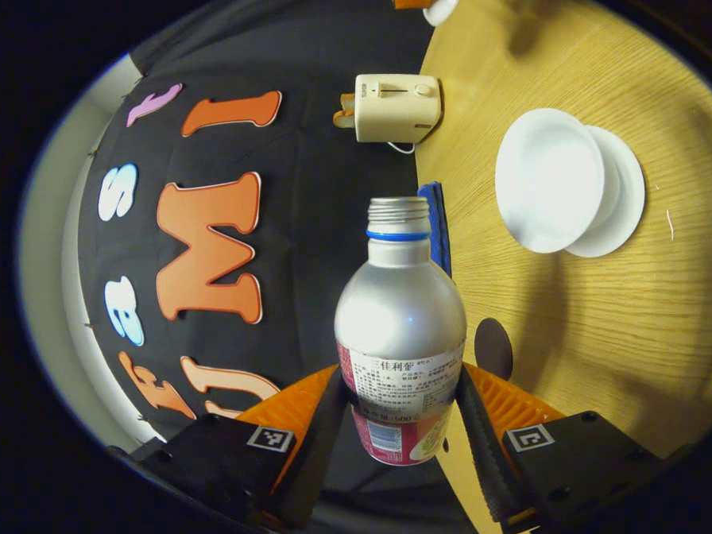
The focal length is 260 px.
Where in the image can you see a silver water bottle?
[400,333]

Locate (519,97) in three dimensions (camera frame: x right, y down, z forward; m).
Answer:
(0.131, -0.168, 0.136)

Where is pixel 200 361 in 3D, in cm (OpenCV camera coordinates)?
(-36.7, 24.0, 46.9)

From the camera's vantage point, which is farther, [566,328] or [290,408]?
[566,328]

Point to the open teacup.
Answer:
(551, 179)

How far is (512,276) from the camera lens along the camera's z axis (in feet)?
0.611

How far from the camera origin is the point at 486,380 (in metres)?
0.106

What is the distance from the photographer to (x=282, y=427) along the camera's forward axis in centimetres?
8.0

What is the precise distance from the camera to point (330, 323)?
0.487 metres

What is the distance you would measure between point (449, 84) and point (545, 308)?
0.387 meters

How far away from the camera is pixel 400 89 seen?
12.06 inches

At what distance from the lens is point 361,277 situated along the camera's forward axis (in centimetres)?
10.5

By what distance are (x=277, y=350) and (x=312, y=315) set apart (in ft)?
0.368

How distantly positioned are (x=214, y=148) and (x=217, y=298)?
1.294 feet

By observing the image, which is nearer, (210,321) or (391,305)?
(391,305)

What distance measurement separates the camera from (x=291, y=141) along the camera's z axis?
0.507 meters

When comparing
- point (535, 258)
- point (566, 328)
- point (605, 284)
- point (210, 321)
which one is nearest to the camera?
point (605, 284)

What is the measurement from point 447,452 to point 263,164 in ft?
2.626

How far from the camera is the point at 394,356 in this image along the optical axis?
0.090 meters
